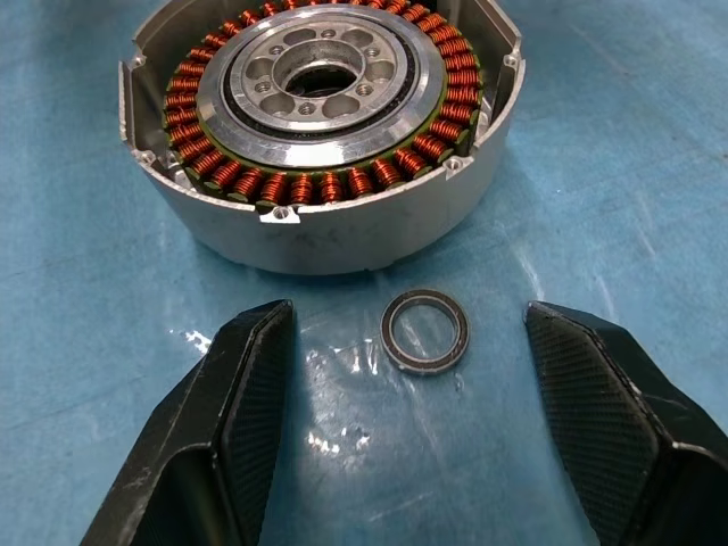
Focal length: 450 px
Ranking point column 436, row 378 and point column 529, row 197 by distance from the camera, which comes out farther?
Point column 529, row 197
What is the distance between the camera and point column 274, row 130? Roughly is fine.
10 cm
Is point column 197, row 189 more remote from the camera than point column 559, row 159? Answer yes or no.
No
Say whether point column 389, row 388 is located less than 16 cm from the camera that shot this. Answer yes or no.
Yes
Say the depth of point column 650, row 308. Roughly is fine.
10 cm
